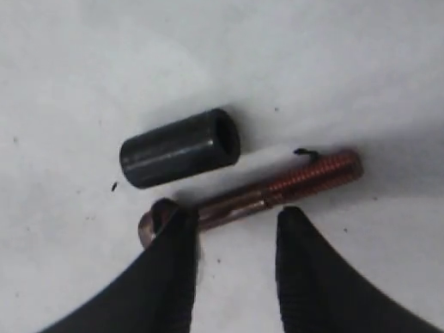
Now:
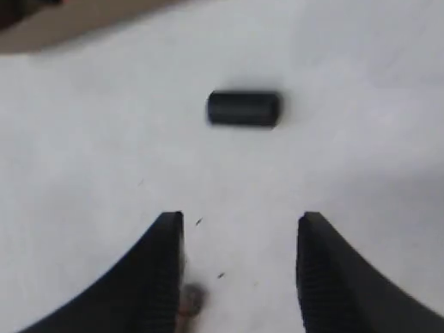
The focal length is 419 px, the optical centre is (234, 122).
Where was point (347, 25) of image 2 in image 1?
out of view
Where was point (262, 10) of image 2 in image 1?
out of view
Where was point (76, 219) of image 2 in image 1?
out of view
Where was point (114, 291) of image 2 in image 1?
on the gripper
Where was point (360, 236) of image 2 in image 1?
hidden
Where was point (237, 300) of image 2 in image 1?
hidden
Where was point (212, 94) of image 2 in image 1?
moved
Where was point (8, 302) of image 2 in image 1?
out of view
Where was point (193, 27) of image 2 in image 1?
out of view
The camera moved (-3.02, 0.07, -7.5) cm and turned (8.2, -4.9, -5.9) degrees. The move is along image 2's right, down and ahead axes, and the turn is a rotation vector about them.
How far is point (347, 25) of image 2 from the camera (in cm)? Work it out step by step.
Match in image 1: out of view, so can't triangulate
Depth ≈ 18.4 cm
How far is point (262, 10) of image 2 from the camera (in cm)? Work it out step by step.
Match in image 1: out of view, so can't triangulate
Depth ≈ 19.7 cm
